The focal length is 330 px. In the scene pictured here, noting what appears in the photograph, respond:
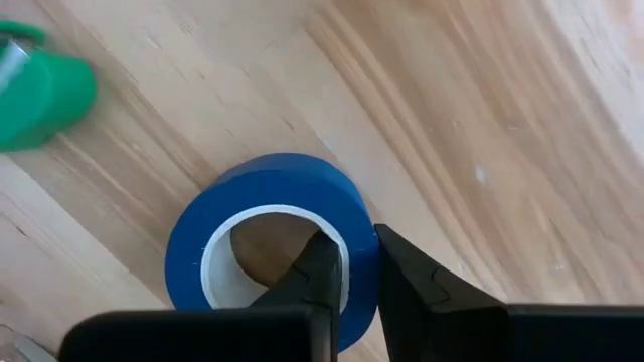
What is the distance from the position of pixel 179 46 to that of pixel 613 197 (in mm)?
153

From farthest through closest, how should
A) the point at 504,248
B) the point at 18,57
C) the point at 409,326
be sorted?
the point at 504,248 > the point at 18,57 > the point at 409,326

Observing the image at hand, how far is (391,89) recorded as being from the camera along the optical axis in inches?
4.09

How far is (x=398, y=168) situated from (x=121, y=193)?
0.100 meters

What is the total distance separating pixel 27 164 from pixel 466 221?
0.520ft

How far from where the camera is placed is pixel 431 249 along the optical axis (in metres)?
0.118

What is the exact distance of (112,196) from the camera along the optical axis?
0.388 feet

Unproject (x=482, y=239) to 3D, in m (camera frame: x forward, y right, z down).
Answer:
(0.116, 0.055, 0.021)

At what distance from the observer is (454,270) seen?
0.393ft

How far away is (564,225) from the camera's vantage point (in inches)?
4.45

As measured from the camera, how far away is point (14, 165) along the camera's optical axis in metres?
0.117

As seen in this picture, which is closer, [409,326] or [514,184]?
[409,326]

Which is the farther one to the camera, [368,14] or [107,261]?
[107,261]

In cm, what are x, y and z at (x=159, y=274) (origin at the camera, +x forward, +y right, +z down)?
(12.6, -6.6, 3.6)

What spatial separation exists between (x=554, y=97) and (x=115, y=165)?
0.491ft

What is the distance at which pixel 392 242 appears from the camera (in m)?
0.089

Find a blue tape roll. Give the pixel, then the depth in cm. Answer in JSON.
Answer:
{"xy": [270, 244], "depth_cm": 11.8}

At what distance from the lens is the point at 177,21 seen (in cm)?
10.2
